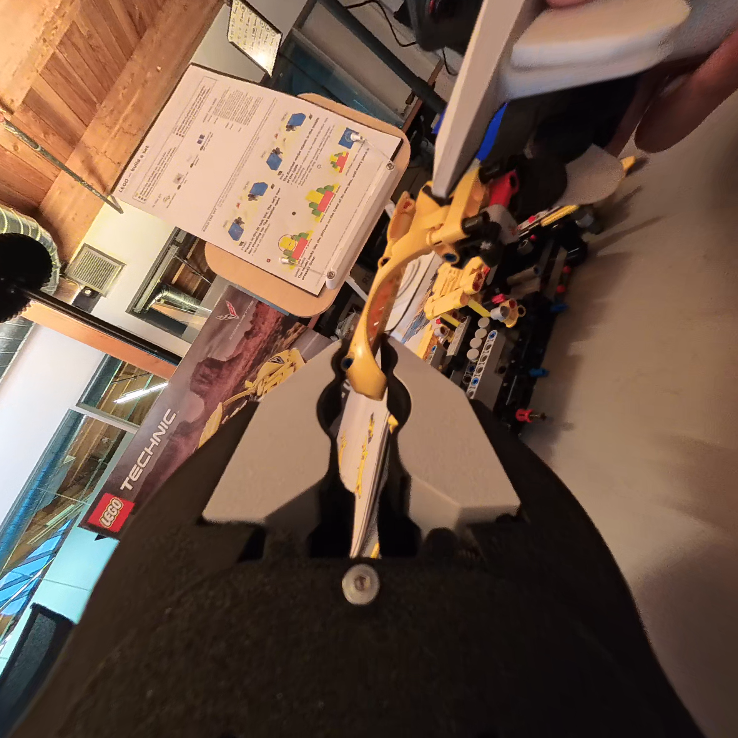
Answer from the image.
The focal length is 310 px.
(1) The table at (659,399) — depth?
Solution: 13.3 centimetres
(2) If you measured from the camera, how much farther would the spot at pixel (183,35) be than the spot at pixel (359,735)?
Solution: 318.2 centimetres
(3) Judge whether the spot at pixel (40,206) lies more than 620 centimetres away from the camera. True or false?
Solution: False
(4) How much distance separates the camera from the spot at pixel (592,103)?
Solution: 13.3 centimetres
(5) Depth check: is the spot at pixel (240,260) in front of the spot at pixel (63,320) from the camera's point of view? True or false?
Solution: True
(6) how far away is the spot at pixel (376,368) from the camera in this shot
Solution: 11.3 centimetres
